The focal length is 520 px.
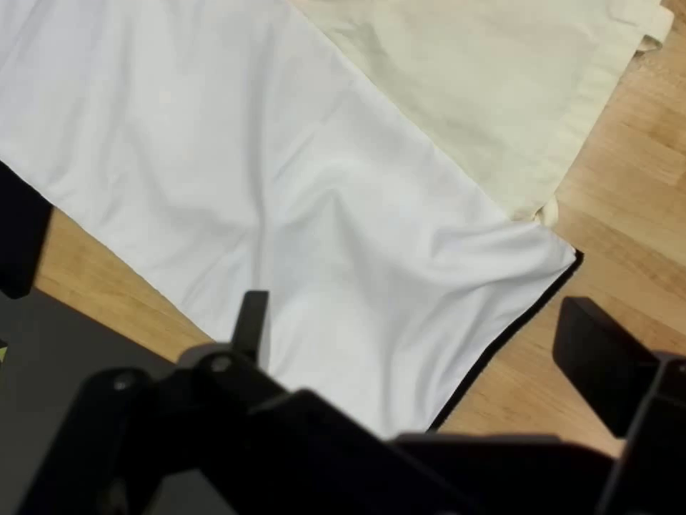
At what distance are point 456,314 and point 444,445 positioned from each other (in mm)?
403

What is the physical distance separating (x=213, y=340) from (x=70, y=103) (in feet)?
0.90

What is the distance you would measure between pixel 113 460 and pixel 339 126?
42.4 cm

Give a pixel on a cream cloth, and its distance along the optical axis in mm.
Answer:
[476,93], 450 mm

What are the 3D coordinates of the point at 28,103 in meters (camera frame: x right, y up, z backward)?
(-0.310, 0.152, -0.504)

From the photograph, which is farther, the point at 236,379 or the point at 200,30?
the point at 200,30

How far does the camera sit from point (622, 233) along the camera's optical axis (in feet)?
1.52

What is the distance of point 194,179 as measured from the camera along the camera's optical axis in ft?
1.64

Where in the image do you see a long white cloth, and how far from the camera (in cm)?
[320,236], 49.6 cm

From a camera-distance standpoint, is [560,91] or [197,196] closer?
[560,91]

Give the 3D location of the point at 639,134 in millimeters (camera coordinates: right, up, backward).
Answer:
(245, 102, -446)

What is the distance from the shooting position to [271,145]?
48.6 cm

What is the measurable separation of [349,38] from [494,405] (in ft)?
1.21

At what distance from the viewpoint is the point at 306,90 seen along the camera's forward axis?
0.47 meters

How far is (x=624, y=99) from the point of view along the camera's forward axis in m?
0.44

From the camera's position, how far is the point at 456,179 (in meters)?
0.47

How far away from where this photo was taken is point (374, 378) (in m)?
0.52

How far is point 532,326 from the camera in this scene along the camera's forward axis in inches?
19.35

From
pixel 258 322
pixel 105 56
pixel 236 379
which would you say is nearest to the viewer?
pixel 236 379
